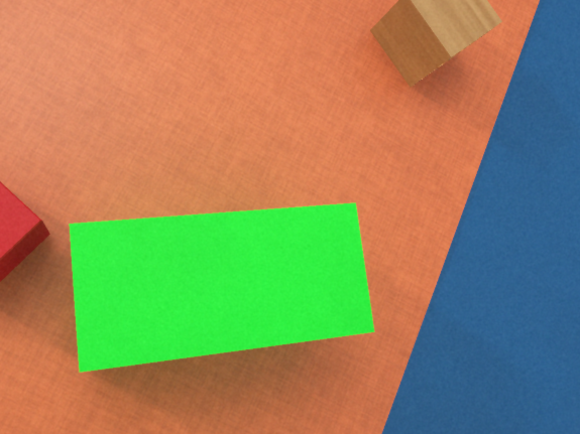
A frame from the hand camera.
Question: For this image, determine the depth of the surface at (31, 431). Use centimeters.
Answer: That's 21.1 centimeters.

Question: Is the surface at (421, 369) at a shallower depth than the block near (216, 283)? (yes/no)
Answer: no

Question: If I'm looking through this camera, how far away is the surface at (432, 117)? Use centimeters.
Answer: The surface at (432, 117) sits about 29.1 centimeters away.

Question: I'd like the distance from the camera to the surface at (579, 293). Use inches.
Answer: I'd estimate 11.9 inches.

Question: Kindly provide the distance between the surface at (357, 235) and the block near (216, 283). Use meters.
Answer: Straight line: 0.054 meters.

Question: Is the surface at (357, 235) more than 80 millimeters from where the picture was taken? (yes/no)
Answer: yes

